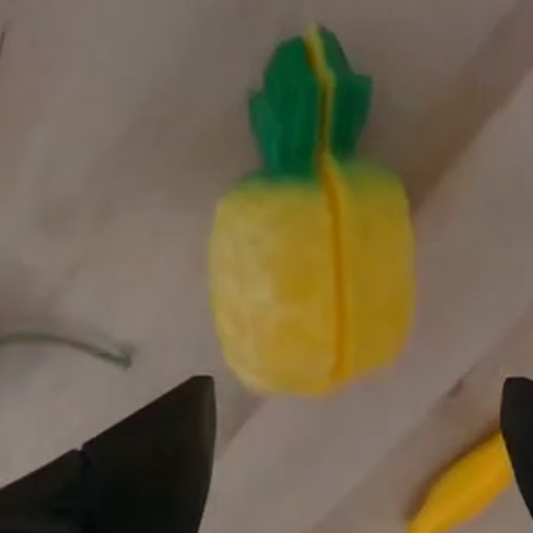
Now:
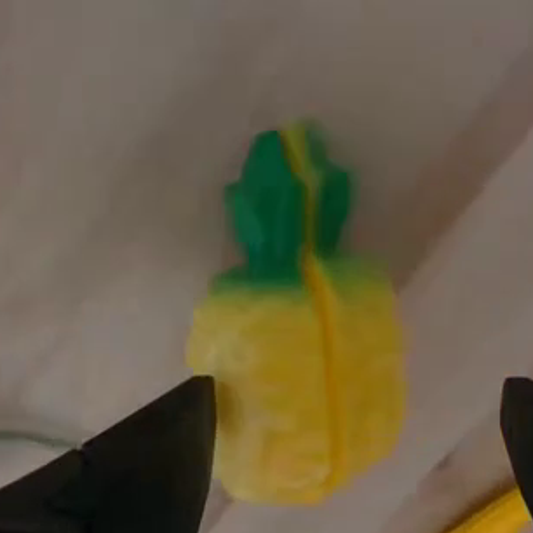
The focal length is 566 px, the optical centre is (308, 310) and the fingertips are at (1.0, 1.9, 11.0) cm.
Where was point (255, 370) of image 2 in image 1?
[269, 261]
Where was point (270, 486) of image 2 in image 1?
[282, 371]
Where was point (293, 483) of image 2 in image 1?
[302, 369]
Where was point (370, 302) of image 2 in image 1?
[382, 203]
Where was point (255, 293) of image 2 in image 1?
[269, 188]
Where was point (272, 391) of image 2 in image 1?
[284, 282]
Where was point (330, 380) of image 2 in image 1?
[339, 271]
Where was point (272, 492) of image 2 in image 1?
[284, 380]
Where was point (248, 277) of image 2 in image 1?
[265, 174]
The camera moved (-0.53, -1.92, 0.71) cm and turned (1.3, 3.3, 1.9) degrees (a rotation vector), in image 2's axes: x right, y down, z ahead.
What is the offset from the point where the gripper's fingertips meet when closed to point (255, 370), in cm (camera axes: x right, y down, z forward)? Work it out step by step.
In image 1: (269, 261)
Lens distortion: small
Without the rotation = (269, 261) rotated by (-1.3, -3.3, -1.9) degrees = (235, 276)
Parallax in y = 276 - 370 = -94 px
Pixels from centre = 276 - 310 = -34 px
Depth = (focal length × move down - pixels from centre × move ahead) / parallax = (566 × (-1.92) - (-34) × 0.71) / (-94) = (-1086.72 - (-24.14)) / (-94) = -1062.58 / (-94) = 11.3 cm
Right of the camera = (x - centre x) × depth / focal length = (255 - 308) × 11.3 / 566 = -1.1 cm
Down from the camera = (y - centre y) × depth / focal length = (370 - 310) × 11.3 / 566 = 1.2 cm
Offset = (right, down, depth) - fingertips = (-1.1, 1.2, 11.3) - (1.0, 1.9, 11.0) = (-2.1, -0.7, 0.3) cm
Would the fingertips close on that exact spot? maybe
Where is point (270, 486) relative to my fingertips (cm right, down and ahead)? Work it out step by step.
In image 1: (282, 371)
Lens distortion: small
Without the rotation = (282, 371) rotated by (-1.3, -3.3, -1.9) degrees = (251, 386)
Parallax in y = 386 - 486 = -100 px
Pixels from centre = 386 - 310 = 76 px
Depth = (focal length × move down - pixels from centre × move ahead) / parallax = (566 × (-1.92) - 76 × 0.71) / (-100) = (-1086.72 - 53.96) / (-100) = -1140.68 / (-100) = 11.4 cm
Right of the camera = (x - centre x) × depth / focal length = (270 - 308) × 11.4 / 566 = -0.8 cm
Down from the camera = (y - centre y) × depth / focal length = (486 - 310) × 11.4 / 566 = 3.5 cm
Offset = (right, down, depth) - fingertips = (-0.8, 3.5, 11.4) - (1.0, 1.9, 11.0) = (-1.8, 1.6, 0.4) cm
Would the fingertips close on that exact spot? maybe
